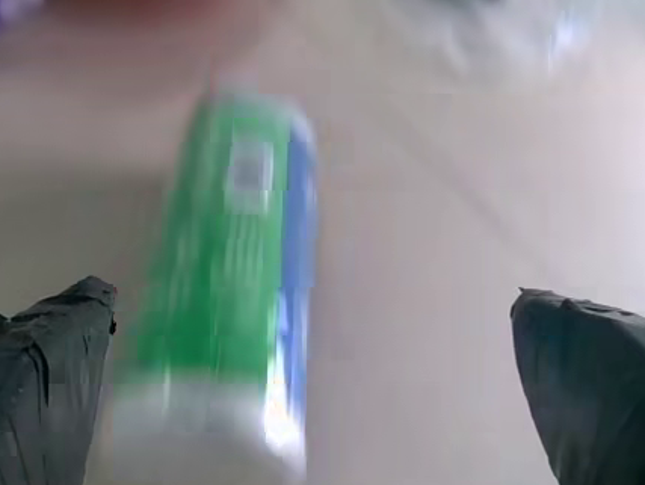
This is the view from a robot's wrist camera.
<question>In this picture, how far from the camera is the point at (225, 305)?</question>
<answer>Somewhere near 15.6 cm.</answer>
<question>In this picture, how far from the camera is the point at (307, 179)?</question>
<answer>Somewhere near 21.6 cm.</answer>
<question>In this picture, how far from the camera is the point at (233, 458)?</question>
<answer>Somewhere near 14.7 cm.</answer>
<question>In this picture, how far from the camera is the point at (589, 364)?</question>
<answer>Somewhere near 8.3 cm.</answer>
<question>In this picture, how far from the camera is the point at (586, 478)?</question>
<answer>Somewhere near 8.3 cm.</answer>
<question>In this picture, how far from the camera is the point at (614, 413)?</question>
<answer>Somewhere near 7.7 cm.</answer>
